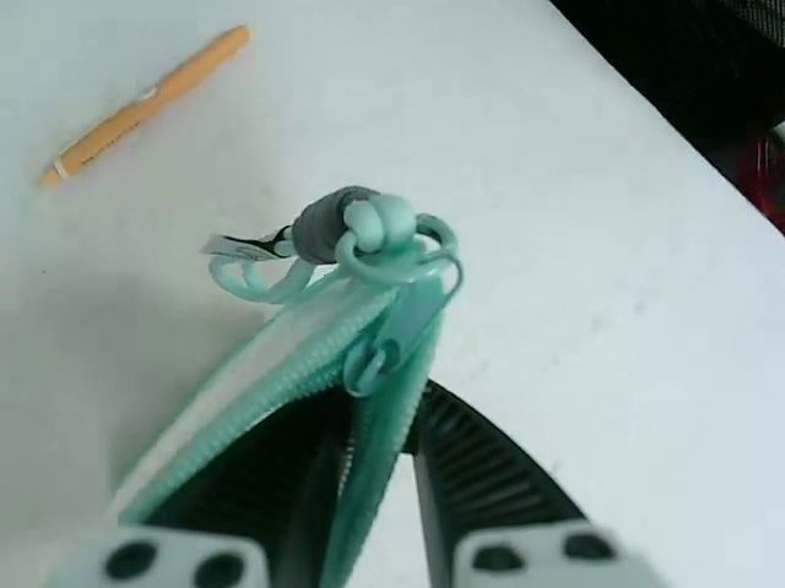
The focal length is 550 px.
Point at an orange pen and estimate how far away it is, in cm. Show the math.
Pixel: (149, 104)
Opposite edges: (39, 184), (250, 29)
Apparent span = sqrt((250 - 39)**2 + (184 - 29)**2) = 262 px
True span ~ 13.8 cm
Depth = focal length * true span / apparent span = 550 * 13.8 / 262 = 29.0 cm
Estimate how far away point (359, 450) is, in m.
0.125
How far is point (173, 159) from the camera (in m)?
0.294
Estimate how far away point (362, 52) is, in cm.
33.1
